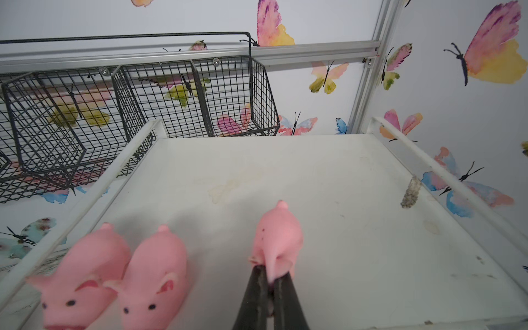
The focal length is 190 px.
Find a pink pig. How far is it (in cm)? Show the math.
Location: (76, 298)
Edges: (64, 256), (103, 310)
Span in pixels = sqrt((103 - 64)^2 + (310 - 256)^2) = 67 px
Real span: about 3.4 cm
Depth = focal length * real span / span in pixels = 190 * 3.4 / 67 = 9.6 cm
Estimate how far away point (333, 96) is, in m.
0.531
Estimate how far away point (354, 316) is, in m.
0.103
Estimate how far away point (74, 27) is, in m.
0.285
